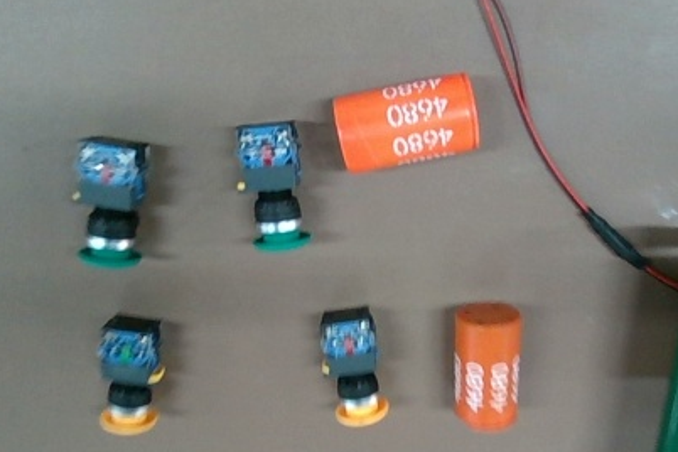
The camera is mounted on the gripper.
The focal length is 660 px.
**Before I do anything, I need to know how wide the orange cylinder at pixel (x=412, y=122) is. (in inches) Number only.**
1.7

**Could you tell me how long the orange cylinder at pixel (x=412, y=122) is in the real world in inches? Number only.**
3.2

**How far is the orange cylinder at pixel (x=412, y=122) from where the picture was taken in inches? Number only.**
14.7

